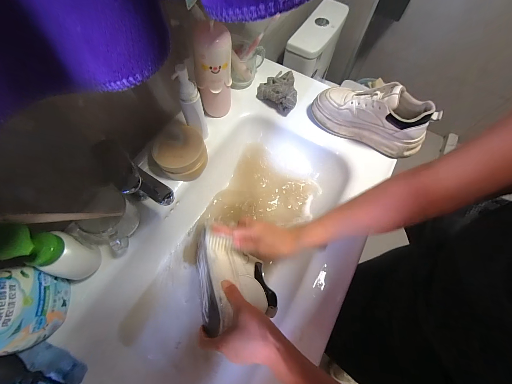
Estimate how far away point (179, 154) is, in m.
0.47
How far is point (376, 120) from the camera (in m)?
0.48
